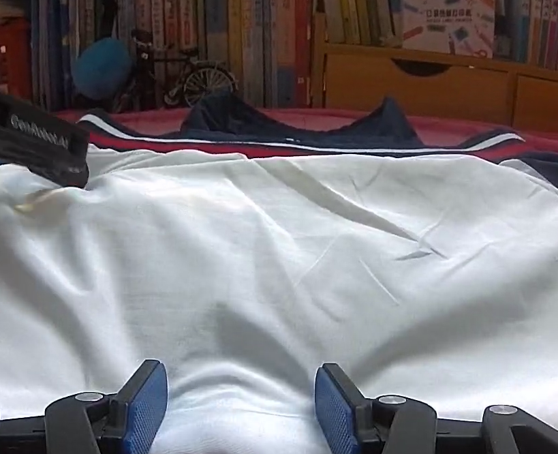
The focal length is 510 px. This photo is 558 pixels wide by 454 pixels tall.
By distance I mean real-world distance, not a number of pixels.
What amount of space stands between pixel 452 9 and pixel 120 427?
59.5cm

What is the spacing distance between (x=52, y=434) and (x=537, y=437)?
3.31 inches

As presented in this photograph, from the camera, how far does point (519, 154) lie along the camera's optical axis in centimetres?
30.8

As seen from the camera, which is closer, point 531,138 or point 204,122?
point 204,122

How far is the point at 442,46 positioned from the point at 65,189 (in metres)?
0.497

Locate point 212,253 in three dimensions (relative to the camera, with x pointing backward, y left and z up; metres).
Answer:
(-0.176, 0.023, -0.009)

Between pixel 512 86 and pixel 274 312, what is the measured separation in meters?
0.537

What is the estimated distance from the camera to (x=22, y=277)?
0.164 metres

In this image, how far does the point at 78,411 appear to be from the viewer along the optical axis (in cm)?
8.5

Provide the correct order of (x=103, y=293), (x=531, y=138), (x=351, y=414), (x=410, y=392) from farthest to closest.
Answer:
(x=531, y=138) > (x=103, y=293) > (x=410, y=392) > (x=351, y=414)

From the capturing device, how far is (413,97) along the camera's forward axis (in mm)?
579

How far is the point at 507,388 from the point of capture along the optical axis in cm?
13.5

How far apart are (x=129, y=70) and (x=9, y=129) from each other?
42.8 centimetres

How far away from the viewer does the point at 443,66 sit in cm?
56.8

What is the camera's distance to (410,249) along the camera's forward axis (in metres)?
0.204

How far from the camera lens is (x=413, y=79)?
1.881 feet

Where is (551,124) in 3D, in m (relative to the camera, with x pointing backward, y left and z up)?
(-0.567, -0.342, 0.132)

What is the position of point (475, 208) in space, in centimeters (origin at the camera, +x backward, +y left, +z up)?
(-22.9, -9.3, 0.9)

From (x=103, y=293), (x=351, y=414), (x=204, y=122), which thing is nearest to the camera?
(x=351, y=414)

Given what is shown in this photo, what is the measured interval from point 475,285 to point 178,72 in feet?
1.685

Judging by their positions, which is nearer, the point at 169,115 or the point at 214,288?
the point at 214,288

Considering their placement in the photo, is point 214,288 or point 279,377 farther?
point 214,288

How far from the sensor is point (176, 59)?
0.607 metres
